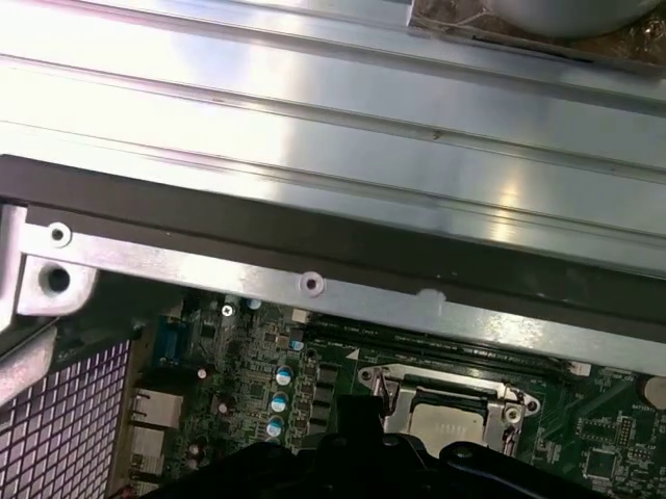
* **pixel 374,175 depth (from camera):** 252 mm
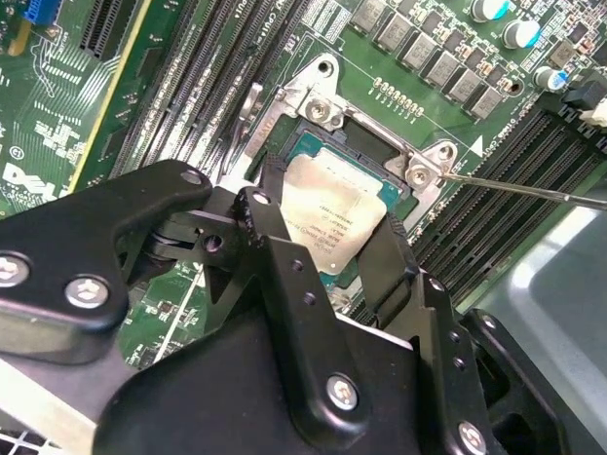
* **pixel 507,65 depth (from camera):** 135 mm
